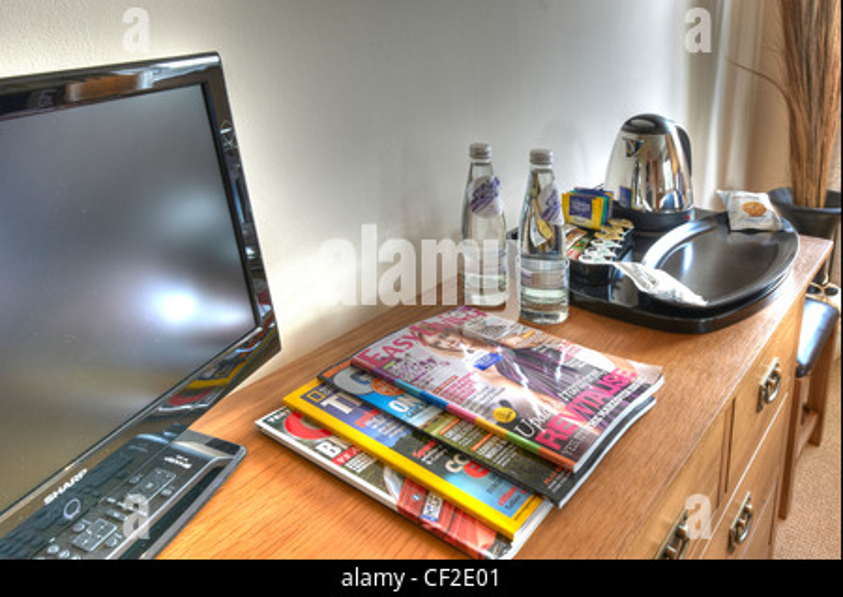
Operator: What depth does the camera see the glass water bottle @ (x=542, y=246) at?
Robot: Roughly 137 centimetres.
Operator: Hey, which is nearer the camera, the black tray @ (x=697, y=276) or pixel (x=133, y=92)?
Robot: Pixel (x=133, y=92).
Operator: Which is nearest the camera out of the kettle lid @ (x=649, y=124) and pixel (x=49, y=335)?
Robot: Pixel (x=49, y=335).
Operator: Give me the range from the camera to the electric kettle @ (x=650, y=174).
Robot: Roughly 162 centimetres.
Operator: How much distance separates the camera from pixel (x=0, y=15)?
Robot: Roughly 102 centimetres.
